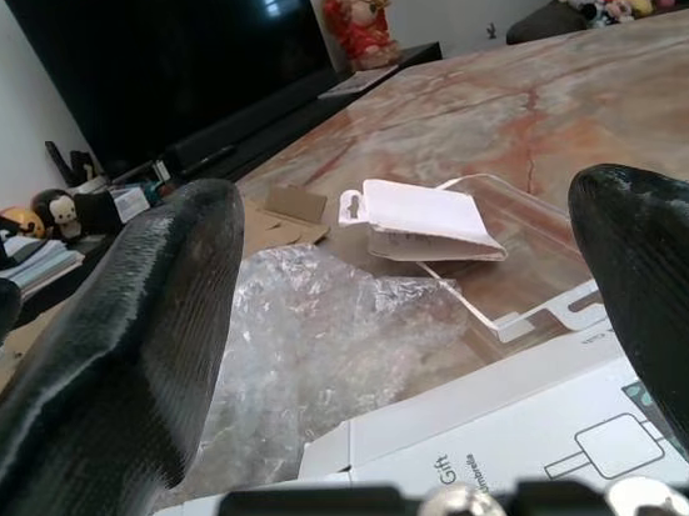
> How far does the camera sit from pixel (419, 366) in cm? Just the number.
23.7
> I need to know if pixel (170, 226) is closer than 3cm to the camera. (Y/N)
N
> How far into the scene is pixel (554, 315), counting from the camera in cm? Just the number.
24.6
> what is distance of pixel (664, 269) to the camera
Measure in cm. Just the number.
6.9
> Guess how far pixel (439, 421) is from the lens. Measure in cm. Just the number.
18.9
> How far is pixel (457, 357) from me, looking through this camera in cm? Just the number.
23.6
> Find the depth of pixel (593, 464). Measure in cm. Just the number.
14.8
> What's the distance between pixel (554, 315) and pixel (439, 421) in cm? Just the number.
9.5
